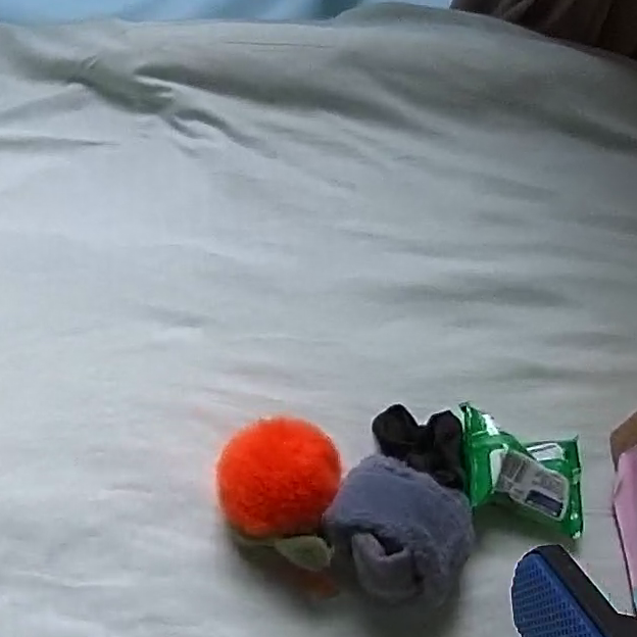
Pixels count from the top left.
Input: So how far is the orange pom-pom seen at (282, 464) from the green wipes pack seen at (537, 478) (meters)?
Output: My estimate is 0.178 m.
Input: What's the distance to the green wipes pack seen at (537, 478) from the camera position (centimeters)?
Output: Depth: 38.2 cm.
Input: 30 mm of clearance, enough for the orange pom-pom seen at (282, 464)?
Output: no
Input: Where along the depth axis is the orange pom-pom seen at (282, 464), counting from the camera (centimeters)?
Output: It's roughly 34.3 cm from the lens.
